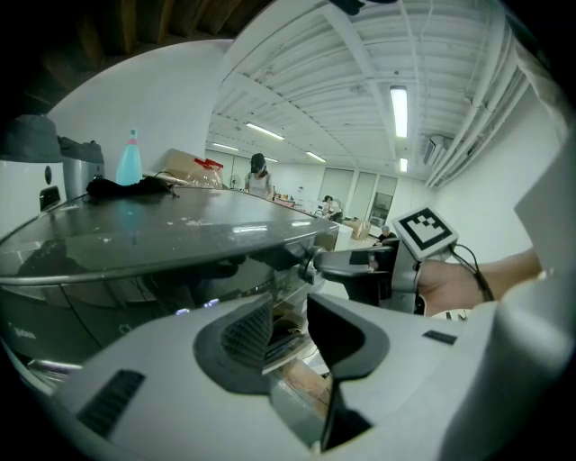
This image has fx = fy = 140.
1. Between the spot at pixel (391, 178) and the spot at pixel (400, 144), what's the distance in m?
~2.15 meters
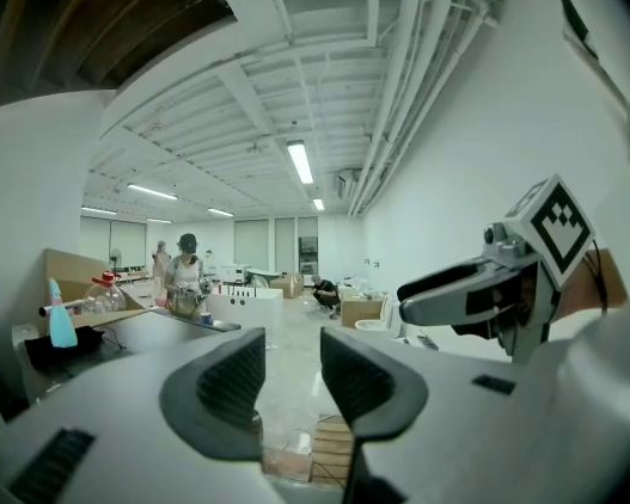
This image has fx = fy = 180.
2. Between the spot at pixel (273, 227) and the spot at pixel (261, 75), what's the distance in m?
~4.22 meters
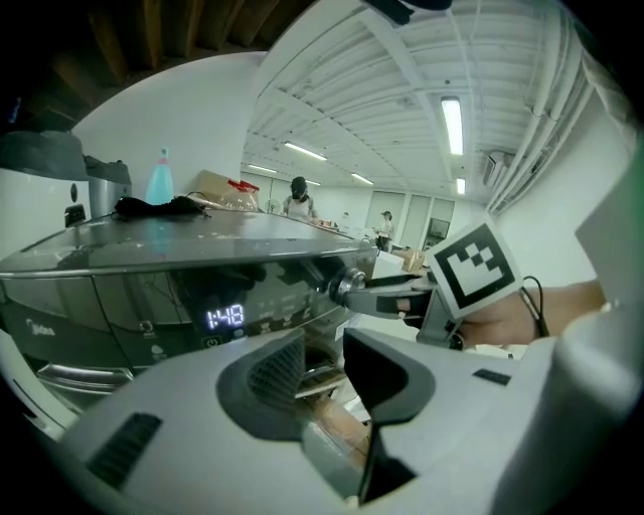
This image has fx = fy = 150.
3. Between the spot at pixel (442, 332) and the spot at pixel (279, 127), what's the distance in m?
~3.91 meters
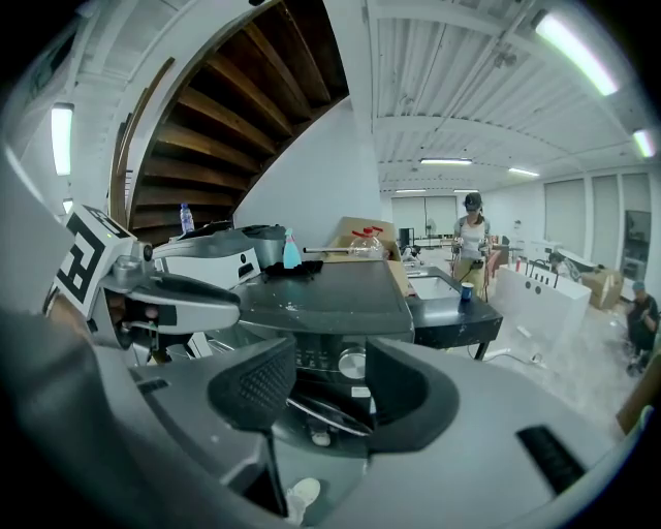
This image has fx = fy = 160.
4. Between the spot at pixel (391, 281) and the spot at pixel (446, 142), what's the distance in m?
~3.55 meters
